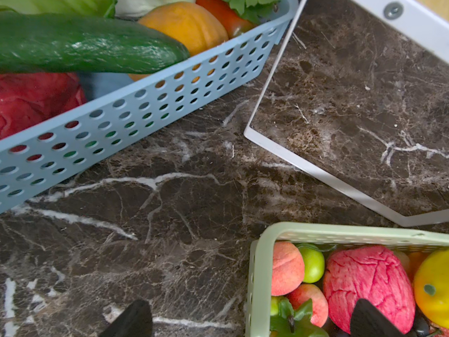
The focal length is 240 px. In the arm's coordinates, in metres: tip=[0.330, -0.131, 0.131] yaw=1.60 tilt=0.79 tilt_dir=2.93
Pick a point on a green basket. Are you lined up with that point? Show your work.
Green basket: pixel (389, 234)
Where the gripper would land if lowered vertically: (215, 284)
Error right in the picture ≈ 0.111 m
Error up in the picture ≈ 0.035 m
Picture right, in the arm's axes = (cos(yaw), sin(yaw)) = (cos(1.60), sin(1.60)) = (-0.029, 1.000)
Picture up, in the arm's axes = (-sin(yaw), cos(yaw)) = (-1.000, -0.029)
Move = error right · picture right + error up · picture up = 0.111 · (-0.029, 1.000) + 0.035 · (-1.000, -0.029) = (-0.038, 0.110) m
Goal = tip + move = (0.330, -0.131) + (-0.038, 0.110) = (0.292, -0.021) m
Distance to move = √((-0.038)² + 0.110²) = 0.116 m
Lined up (within 0.02 m)? 0.116 ≥ 0.02, so no
